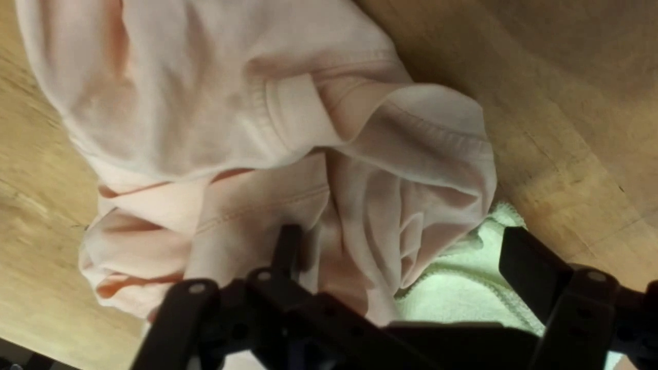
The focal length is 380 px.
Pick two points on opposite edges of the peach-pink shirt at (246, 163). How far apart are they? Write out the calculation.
Real span ≈ 17.3 cm
Opposite edges: (89, 163), (493, 163)
Apparent span = 493 - 89 = 404 px
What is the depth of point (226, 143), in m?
0.127
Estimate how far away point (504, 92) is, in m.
0.172
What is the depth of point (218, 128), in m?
0.128
